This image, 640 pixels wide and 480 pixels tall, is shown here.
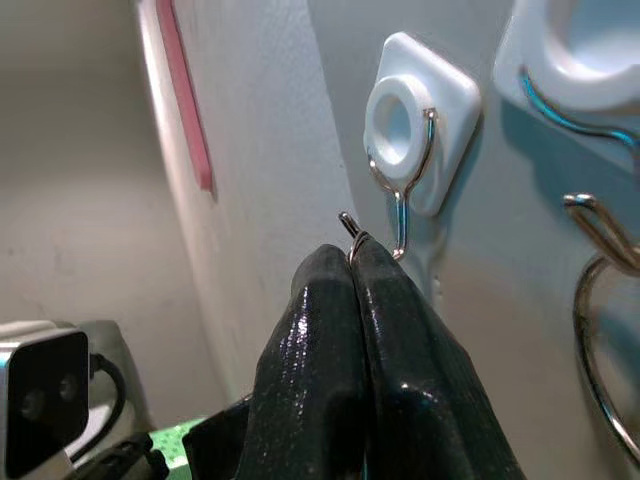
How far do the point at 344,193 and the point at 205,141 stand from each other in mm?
421

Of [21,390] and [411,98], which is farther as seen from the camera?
[21,390]

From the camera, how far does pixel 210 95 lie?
1.503ft

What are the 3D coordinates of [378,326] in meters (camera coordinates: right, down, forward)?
(0.010, 0.015, 0.066)

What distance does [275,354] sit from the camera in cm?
6.3

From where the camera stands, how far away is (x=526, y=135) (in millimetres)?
87

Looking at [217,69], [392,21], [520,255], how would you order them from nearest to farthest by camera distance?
[520,255] → [392,21] → [217,69]

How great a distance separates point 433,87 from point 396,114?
1.6 cm

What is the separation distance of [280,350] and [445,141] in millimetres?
76

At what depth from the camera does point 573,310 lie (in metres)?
0.085

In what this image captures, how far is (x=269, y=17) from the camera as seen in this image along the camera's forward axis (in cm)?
23.6

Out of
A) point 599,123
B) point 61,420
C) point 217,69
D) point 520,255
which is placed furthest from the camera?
point 217,69

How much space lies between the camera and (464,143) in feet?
0.350

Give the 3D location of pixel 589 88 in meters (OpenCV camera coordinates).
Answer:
(0.044, -0.024, 0.065)

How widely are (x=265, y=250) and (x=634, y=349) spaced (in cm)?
32.5

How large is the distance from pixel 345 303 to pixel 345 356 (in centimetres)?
1.1

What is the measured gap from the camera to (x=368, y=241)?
94 mm

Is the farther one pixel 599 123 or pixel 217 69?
pixel 217 69

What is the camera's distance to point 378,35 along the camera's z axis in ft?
0.436

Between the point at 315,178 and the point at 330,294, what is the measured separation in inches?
6.16

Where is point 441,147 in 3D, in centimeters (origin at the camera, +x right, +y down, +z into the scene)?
(3.4, -2.5, 11.1)

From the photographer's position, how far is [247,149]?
0.357m

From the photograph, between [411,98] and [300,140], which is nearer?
[411,98]
